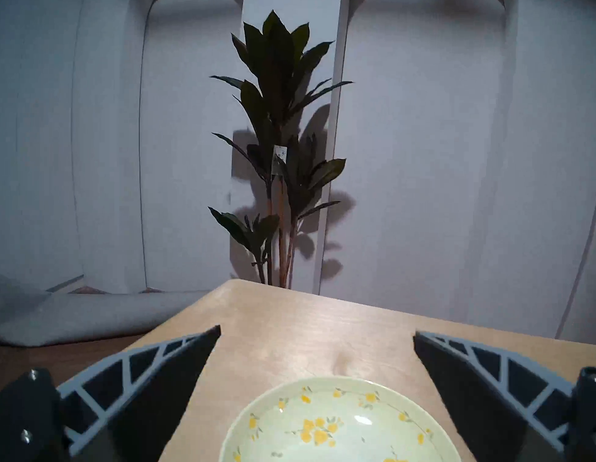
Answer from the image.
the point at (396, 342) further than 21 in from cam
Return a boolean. false
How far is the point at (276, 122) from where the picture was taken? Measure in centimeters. Roughly 129 cm.
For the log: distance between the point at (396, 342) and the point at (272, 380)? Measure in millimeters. Best guess: 188 mm.
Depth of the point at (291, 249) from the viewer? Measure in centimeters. 152 cm.
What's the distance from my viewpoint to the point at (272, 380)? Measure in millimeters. 315 mm, roughly.
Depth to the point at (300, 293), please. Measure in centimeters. The point at (300, 293) sits about 53 cm away.
